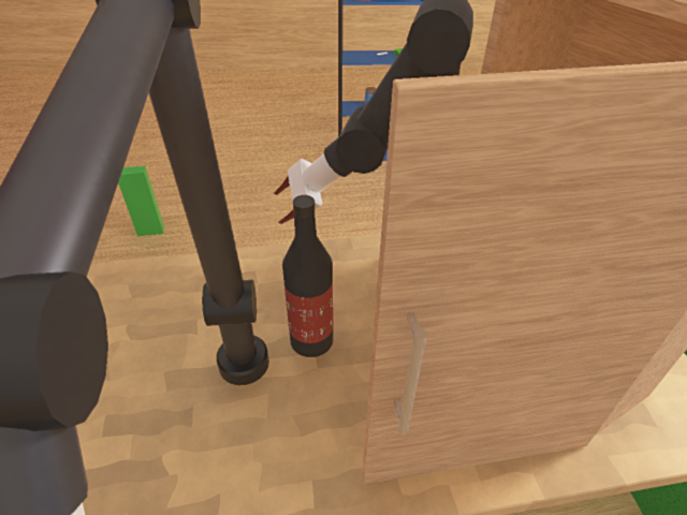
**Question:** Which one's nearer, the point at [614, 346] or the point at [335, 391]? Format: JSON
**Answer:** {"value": "point at [614, 346]"}

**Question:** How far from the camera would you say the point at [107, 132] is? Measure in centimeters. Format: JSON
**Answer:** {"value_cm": 26.8}

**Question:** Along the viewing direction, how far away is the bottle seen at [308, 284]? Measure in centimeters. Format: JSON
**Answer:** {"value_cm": 71.4}

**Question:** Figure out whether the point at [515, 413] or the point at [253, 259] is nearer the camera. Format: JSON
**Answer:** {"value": "point at [515, 413]"}

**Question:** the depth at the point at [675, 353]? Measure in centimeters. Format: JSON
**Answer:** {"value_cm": 67.4}

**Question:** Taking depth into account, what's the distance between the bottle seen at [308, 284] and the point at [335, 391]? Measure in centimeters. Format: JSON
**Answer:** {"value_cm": 19.4}

